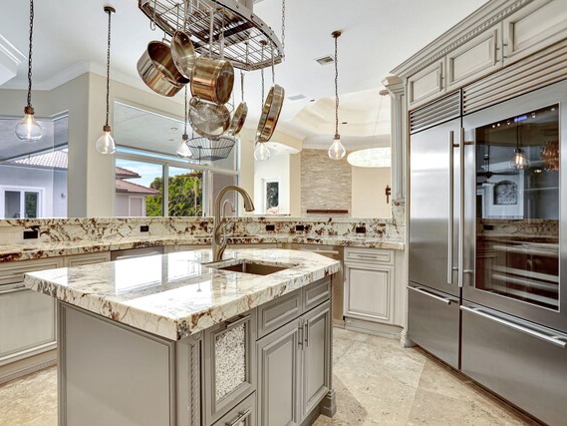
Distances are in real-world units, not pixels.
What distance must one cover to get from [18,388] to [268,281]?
2.14 m

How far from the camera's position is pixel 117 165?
4.18 m

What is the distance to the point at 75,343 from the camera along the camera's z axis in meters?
1.26

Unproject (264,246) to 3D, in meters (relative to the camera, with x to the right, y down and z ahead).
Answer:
(-0.23, 0.40, 3.61)

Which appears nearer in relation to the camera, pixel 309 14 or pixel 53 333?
pixel 53 333

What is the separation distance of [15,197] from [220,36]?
568 cm

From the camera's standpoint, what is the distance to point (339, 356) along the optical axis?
8.71 feet

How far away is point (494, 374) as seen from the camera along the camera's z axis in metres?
2.00

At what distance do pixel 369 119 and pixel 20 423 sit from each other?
7.02m

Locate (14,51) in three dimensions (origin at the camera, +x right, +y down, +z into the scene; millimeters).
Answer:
(-2992, -1794, 3353)

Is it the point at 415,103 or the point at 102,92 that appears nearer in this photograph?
the point at 415,103

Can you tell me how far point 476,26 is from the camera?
212 centimetres

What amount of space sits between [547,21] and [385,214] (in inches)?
272

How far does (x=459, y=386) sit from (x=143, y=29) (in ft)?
13.5

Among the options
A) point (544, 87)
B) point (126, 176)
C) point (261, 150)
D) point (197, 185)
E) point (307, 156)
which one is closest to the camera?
point (544, 87)

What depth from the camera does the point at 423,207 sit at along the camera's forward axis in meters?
2.64

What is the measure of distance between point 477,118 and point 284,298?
1.85 m

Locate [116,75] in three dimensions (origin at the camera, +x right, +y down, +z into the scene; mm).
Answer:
(-2172, -1782, 3947)

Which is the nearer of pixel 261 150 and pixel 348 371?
pixel 348 371

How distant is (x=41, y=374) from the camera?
89.3 inches

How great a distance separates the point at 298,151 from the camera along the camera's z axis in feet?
23.1

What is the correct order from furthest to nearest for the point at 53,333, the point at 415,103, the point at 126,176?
the point at 126,176
the point at 415,103
the point at 53,333

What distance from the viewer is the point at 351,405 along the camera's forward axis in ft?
6.44
